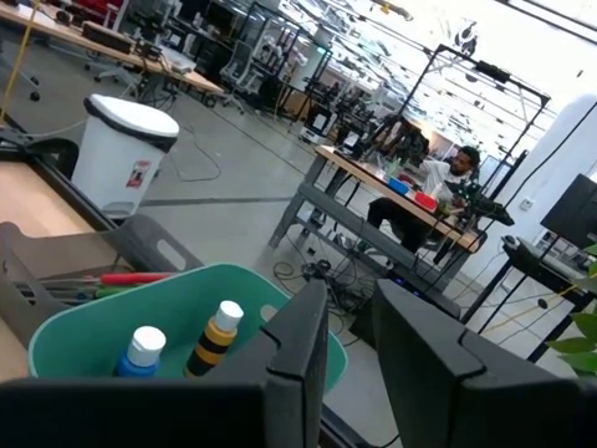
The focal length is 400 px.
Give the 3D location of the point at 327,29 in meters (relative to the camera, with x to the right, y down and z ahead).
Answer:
(0.355, -2.350, 4.832)

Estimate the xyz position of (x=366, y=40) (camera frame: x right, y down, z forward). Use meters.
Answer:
(0.793, -2.142, 4.661)

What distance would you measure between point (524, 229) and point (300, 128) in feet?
9.583

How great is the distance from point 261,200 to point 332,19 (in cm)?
260.1

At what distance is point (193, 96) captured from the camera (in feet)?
18.309

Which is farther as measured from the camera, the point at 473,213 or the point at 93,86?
the point at 93,86

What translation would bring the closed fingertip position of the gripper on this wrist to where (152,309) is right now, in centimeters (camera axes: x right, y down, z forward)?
(-15.3, 6.2, 27.7)

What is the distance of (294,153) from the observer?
5.236 metres

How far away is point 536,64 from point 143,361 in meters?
4.632

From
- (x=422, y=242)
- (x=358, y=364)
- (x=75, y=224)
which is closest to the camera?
(x=75, y=224)

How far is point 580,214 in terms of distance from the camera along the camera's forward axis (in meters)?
2.287

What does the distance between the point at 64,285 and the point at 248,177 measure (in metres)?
3.720

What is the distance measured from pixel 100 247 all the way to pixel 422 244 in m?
2.345

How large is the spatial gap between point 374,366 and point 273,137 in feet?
12.030

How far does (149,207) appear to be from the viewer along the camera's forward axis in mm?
2597

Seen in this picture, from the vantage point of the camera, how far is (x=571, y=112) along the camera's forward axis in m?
3.802

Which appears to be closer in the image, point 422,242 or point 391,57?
point 422,242

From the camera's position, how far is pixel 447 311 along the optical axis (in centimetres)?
225.3

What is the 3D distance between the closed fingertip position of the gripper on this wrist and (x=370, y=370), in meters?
2.302

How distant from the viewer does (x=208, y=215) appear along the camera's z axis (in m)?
2.912

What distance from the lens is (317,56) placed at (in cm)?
504.3

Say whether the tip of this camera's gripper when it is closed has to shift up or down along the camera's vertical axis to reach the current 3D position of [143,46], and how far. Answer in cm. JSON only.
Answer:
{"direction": "up", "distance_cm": 118.7}

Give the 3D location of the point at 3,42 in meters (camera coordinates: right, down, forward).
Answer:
(-2.415, -1.480, 3.322)

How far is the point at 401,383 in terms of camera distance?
8.1 centimetres

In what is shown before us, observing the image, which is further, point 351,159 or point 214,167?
point 214,167

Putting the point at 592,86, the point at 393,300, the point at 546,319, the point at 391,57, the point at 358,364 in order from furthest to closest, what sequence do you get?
the point at 391,57 > the point at 592,86 > the point at 546,319 > the point at 358,364 > the point at 393,300

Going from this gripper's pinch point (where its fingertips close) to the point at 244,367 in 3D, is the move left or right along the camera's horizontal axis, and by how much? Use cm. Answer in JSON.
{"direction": "left", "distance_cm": 2.2}
